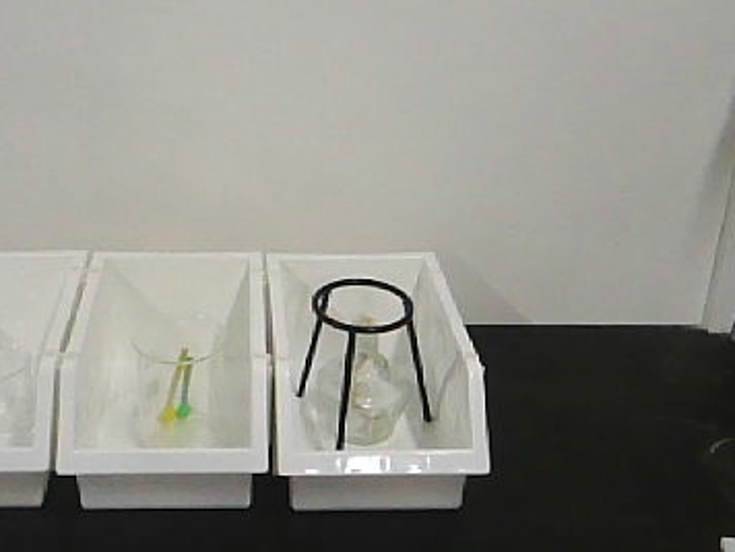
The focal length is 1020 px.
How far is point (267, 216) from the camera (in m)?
0.97
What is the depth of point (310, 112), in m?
0.94
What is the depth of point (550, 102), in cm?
93.0
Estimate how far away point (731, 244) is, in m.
0.98
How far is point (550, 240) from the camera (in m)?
0.98
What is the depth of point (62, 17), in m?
0.89
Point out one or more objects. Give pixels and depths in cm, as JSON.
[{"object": "black wire tripod stand", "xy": [321, 315], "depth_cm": 93.3}, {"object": "clear glass flask", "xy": [372, 379], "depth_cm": 85.0}, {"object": "clear beaker in bin", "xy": [174, 406], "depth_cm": 85.9}, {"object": "yellow green stirring sticks", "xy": [178, 406], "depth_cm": 85.8}]
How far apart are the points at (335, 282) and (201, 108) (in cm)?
20.1
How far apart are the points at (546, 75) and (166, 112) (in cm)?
34.7
